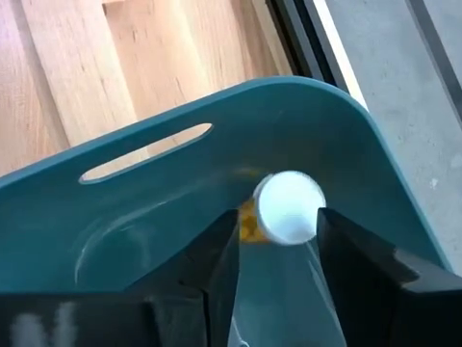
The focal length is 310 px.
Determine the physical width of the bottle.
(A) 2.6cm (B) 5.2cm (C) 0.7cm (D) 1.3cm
A
